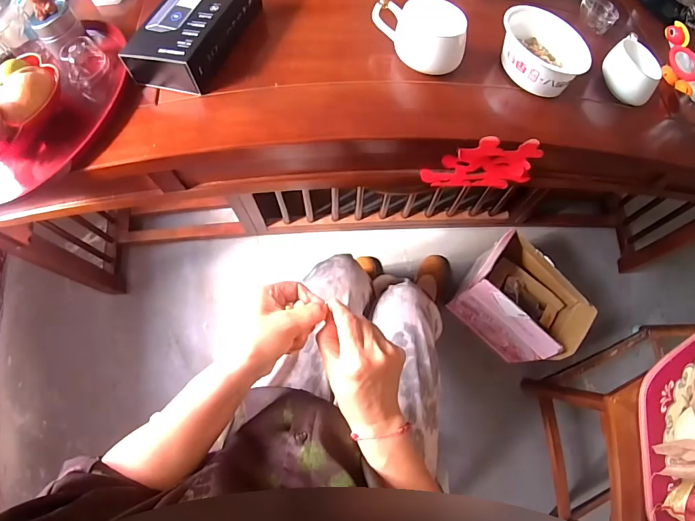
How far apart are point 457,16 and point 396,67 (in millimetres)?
109

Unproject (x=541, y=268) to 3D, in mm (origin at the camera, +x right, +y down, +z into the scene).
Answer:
(483, 11, 955)

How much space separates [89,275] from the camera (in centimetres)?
90.0

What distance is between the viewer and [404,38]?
0.437m

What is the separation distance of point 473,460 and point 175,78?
1.089 meters

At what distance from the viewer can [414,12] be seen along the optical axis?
0.405 metres

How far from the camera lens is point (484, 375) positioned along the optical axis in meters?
1.064

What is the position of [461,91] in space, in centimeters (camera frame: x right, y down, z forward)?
(14.2, -20.0, 46.0)

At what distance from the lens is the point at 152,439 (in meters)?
0.342

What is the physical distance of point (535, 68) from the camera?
0.420 meters

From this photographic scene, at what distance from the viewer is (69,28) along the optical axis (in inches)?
16.75

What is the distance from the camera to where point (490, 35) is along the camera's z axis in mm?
481

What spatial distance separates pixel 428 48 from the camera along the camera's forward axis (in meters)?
0.425

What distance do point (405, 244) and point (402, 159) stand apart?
41.0cm

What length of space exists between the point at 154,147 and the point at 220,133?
3.07 inches

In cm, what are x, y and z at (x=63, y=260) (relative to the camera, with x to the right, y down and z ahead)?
(-62.2, -1.0, 77.2)
